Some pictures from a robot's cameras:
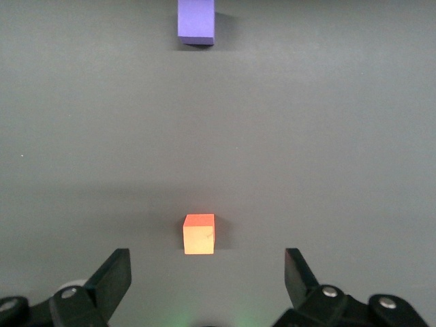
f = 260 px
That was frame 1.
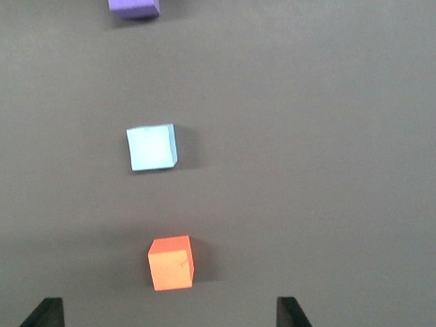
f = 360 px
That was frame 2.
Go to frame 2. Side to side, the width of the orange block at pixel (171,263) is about 6.9 centimeters.
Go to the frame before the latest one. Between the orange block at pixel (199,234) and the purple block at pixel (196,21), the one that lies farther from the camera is the orange block.
